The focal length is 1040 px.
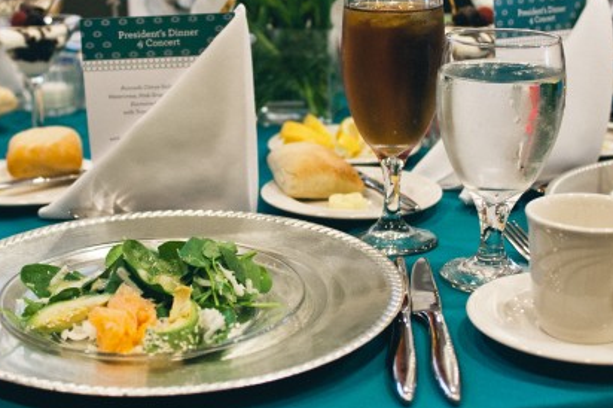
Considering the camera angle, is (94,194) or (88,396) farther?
(94,194)

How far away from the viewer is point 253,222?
3.38 feet

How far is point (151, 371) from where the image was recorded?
2.47ft

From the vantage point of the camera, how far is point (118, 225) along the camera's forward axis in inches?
40.7

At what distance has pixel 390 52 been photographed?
1.02 metres

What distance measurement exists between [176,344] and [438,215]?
49 cm

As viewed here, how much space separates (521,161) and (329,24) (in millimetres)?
653

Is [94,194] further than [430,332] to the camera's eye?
Yes

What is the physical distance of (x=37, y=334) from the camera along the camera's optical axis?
0.80 metres

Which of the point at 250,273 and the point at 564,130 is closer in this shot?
the point at 250,273

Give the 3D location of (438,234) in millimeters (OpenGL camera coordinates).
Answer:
(139, -32, -1129)

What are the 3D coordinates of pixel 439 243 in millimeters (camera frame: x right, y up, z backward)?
(137, -40, -1100)

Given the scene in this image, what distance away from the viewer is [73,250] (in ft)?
3.21

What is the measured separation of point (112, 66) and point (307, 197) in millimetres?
285

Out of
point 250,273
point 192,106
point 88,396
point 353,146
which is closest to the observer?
point 88,396

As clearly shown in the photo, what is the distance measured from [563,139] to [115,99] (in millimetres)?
532

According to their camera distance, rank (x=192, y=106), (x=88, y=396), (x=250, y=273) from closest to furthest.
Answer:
(x=88, y=396) → (x=250, y=273) → (x=192, y=106)

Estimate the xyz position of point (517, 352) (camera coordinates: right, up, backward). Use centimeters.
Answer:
(16, -11, -82)

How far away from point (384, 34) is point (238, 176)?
233 mm

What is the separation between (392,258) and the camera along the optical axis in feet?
3.32

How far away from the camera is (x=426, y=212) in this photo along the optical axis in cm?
119

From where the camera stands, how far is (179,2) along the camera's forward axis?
163cm

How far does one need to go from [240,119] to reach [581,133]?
42cm
